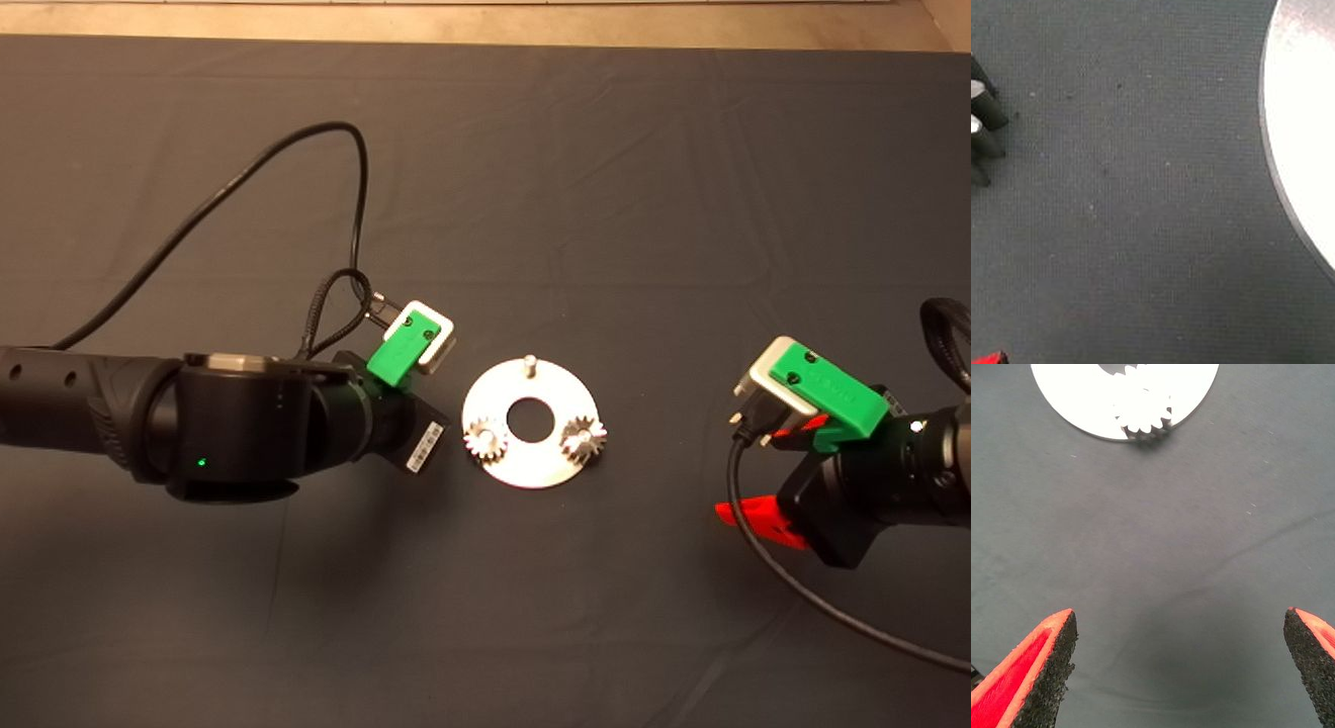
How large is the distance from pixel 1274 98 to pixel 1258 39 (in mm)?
19

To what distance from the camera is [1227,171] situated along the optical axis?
154 mm

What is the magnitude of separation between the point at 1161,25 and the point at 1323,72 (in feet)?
0.138

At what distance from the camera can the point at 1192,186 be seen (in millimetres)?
153

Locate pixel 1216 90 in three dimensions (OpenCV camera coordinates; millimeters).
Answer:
(16, -23, 158)

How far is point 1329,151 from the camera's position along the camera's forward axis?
15.0cm

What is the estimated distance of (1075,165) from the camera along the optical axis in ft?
0.501

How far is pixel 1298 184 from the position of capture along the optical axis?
148 mm

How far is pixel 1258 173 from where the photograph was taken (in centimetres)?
15.5

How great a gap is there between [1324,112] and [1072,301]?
7.7cm

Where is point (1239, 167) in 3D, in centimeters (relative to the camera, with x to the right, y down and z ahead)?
(2.2, -0.4, 15.5)

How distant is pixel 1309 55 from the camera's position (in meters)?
0.154

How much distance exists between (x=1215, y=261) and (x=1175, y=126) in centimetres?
3.5

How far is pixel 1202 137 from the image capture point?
156 mm

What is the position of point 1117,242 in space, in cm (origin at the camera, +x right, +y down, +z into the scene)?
(-0.9, 1.5, 15.0)

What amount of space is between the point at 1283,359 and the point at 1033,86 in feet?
0.302

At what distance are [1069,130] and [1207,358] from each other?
0.066 m

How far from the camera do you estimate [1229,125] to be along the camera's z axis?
0.157 m
